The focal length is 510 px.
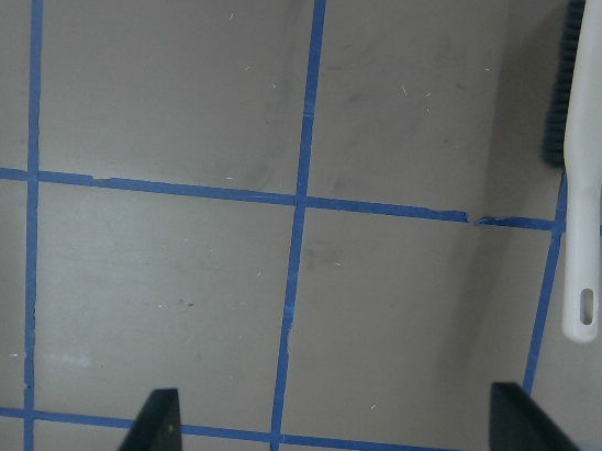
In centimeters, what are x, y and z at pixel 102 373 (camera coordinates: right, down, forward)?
(-19.3, 14.4, 49.5)

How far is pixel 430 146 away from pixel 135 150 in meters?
0.263

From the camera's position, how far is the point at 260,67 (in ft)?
1.444

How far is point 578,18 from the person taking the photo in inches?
17.07

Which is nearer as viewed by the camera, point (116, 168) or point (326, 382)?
point (116, 168)

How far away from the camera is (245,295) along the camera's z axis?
0.480 metres

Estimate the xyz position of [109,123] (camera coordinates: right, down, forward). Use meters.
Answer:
(-0.170, -0.091, 0.448)

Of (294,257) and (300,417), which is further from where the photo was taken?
(300,417)

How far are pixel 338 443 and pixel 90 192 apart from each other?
1.117 ft

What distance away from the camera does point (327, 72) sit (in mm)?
442

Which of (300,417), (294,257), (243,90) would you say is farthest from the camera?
(300,417)

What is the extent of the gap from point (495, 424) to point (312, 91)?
0.350m

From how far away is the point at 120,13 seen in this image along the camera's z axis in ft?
1.412

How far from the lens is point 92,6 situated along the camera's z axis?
1.407 feet

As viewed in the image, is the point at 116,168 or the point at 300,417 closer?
the point at 116,168

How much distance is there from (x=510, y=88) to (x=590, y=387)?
30.0cm

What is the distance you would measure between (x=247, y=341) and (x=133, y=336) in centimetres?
10.9

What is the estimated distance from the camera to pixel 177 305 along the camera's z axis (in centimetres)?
48.2

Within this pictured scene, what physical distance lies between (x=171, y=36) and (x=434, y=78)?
23.0 cm

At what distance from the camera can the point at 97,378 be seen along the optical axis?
496 millimetres

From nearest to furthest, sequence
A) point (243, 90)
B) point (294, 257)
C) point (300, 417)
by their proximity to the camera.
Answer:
1. point (243, 90)
2. point (294, 257)
3. point (300, 417)

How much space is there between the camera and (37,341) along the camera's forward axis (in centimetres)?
48.8

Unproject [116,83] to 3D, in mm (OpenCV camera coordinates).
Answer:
(-161, -124, 442)
